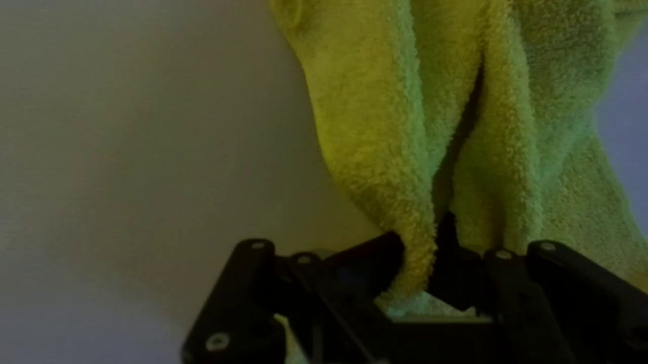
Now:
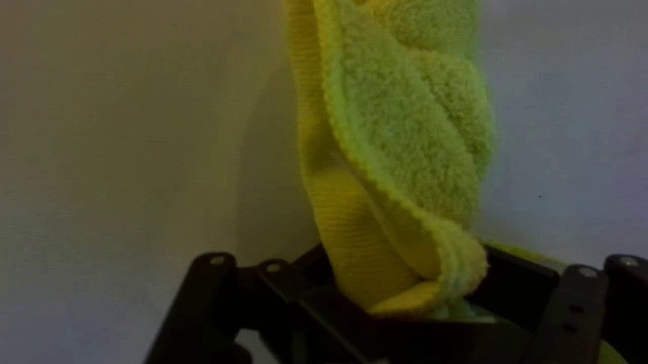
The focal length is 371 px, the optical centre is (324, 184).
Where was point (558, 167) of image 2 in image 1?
out of view
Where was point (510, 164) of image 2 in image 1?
out of view
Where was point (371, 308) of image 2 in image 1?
on the gripper
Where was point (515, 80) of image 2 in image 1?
out of view
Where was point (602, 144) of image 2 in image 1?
out of view
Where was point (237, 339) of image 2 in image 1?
on the gripper
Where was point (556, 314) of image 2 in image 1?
on the gripper
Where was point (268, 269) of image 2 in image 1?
on the gripper
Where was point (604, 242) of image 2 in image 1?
out of view
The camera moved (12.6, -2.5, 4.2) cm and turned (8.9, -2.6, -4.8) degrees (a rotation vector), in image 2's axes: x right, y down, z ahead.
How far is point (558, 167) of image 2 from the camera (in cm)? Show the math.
Match in image 1: out of view, so can't triangulate
Estimated depth ≈ 15.7 cm
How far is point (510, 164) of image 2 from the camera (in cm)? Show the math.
Match in image 1: out of view, so can't triangulate
Estimated depth ≈ 15.6 cm
